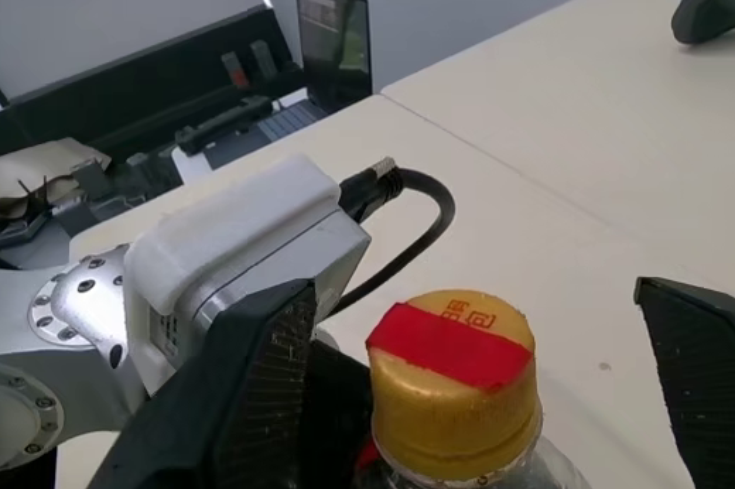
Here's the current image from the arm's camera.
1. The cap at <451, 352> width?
~1 inch
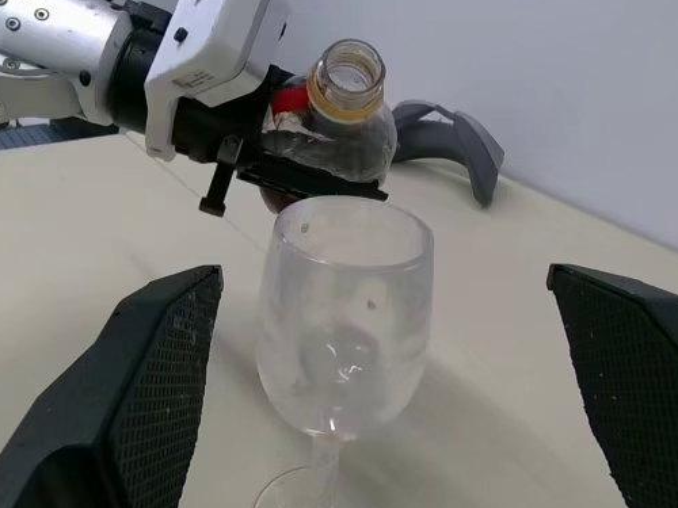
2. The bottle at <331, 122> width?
~2 inches
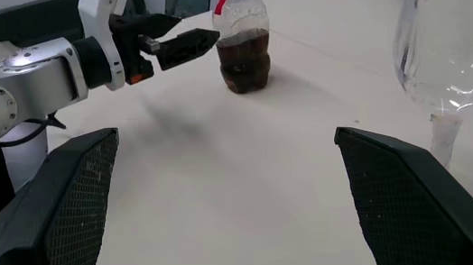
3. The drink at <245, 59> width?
~2 inches
